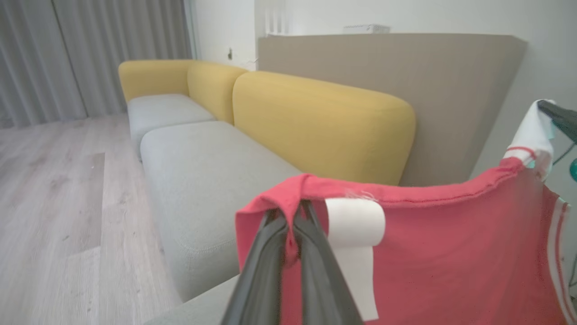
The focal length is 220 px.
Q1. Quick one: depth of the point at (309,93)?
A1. approx. 94.2 centimetres

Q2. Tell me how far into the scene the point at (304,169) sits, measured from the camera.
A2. approx. 102.1 centimetres

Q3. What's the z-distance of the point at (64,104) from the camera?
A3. approx. 255.2 centimetres

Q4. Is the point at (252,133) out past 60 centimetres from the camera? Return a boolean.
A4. true

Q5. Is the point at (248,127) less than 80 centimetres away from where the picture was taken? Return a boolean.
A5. false

